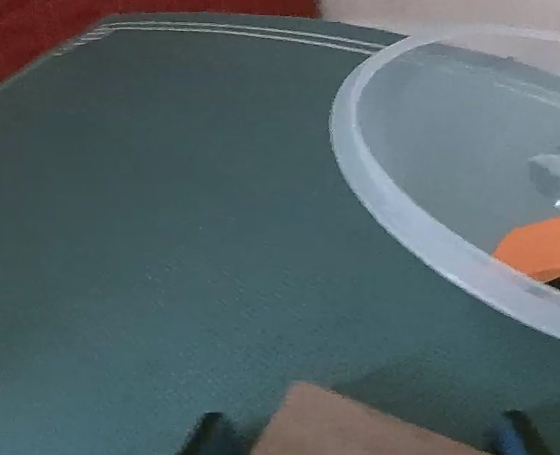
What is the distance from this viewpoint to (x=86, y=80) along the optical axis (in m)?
0.571

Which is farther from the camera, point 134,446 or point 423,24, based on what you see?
point 423,24

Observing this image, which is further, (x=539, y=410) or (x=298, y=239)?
(x=298, y=239)

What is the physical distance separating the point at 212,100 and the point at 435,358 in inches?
13.06

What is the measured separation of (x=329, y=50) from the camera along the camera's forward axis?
0.467m

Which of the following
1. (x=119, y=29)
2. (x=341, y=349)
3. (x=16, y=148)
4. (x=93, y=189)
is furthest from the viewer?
(x=119, y=29)

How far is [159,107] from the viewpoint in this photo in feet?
1.466

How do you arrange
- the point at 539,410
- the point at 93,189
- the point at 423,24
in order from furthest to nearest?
1. the point at 423,24
2. the point at 93,189
3. the point at 539,410

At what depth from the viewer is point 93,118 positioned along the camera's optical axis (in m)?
0.473

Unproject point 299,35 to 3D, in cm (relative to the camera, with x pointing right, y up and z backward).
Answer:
(1.5, 23.3, -51.8)

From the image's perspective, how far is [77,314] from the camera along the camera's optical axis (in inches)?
10.38

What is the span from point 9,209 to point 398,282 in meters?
0.362

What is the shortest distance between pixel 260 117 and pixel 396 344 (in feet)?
0.804

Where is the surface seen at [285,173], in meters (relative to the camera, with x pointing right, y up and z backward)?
(0.003, 0.037, -0.317)

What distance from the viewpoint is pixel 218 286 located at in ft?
0.834

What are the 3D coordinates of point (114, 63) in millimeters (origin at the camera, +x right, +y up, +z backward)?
(-243, 236, -593)

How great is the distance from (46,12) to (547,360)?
2.469 feet

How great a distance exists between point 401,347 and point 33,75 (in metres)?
0.718

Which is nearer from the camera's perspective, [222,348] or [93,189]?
[222,348]

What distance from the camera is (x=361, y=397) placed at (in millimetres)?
186

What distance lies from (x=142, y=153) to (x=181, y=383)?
9.23 inches

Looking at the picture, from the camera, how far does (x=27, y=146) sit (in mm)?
471

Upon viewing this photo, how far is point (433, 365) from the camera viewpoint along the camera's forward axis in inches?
7.42
